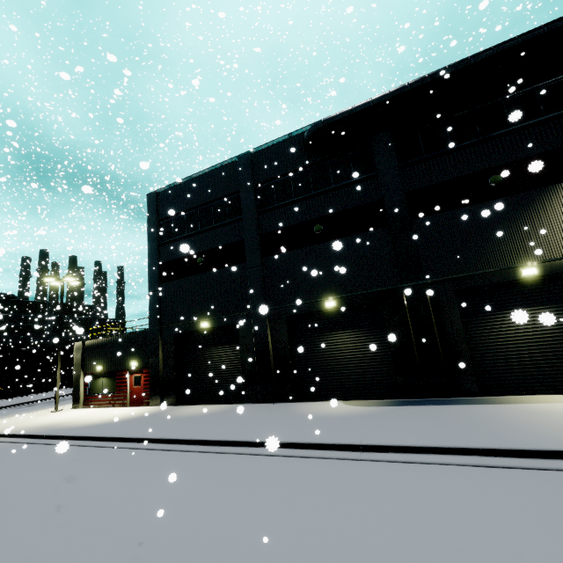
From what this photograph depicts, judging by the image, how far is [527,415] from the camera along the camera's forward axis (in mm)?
8492

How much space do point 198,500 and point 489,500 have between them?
5.88 m

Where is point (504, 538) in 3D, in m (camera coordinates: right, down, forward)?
(3.35, 3.86, 4.22)

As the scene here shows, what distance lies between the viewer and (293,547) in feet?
14.9

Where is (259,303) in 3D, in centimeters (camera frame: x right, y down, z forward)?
(-121, 121, 1578)

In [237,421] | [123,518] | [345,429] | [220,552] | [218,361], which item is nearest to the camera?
[220,552]

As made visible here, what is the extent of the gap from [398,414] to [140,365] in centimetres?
1646

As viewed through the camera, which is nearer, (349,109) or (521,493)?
(521,493)

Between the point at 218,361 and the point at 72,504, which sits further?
the point at 218,361

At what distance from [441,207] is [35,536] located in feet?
54.6

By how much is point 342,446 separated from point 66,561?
6.28m

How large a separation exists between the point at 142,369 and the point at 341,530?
1782 cm

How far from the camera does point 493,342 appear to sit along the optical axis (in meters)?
11.6

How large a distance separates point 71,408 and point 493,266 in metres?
28.5

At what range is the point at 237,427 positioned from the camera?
1094 cm

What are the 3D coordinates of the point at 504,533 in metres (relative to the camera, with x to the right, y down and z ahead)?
(3.43, 3.88, 4.33)

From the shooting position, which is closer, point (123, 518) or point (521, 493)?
point (521, 493)

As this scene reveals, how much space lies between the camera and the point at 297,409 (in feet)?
41.4

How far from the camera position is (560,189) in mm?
11203

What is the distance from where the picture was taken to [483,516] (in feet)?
15.6

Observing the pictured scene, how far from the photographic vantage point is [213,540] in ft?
16.2

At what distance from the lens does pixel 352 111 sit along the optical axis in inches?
550

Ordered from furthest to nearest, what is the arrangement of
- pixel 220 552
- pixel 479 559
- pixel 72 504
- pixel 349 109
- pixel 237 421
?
pixel 349 109
pixel 237 421
pixel 72 504
pixel 220 552
pixel 479 559
